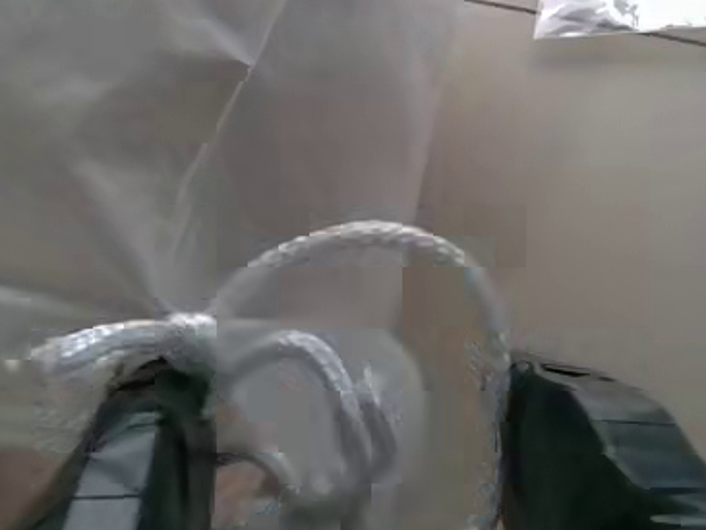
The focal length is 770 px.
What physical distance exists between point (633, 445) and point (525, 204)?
10.0 cm

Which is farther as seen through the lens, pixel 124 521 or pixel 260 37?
pixel 260 37

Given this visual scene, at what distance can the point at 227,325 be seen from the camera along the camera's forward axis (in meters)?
0.093

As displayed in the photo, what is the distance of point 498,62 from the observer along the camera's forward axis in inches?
7.44

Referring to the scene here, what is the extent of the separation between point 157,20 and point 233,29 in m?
0.011

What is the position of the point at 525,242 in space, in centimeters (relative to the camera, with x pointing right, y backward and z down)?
(3.5, -16.1, -0.4)

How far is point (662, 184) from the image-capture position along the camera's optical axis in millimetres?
163

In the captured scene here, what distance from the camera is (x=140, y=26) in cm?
10.2

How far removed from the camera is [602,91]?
178 mm

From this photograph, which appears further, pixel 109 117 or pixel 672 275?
pixel 672 275

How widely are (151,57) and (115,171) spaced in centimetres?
1.6

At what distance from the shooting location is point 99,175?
9.9 centimetres

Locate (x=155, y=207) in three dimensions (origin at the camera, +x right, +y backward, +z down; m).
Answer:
(-0.027, -0.101, -0.008)

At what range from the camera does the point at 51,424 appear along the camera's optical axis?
0.097m

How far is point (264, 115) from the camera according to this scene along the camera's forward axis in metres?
0.110

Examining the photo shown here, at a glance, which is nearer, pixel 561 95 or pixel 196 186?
pixel 196 186

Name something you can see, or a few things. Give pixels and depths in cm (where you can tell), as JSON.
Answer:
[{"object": "towel", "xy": [76, 124], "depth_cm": 9.8}, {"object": "looped white cord", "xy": [385, 397]}]

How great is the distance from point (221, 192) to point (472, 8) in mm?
118
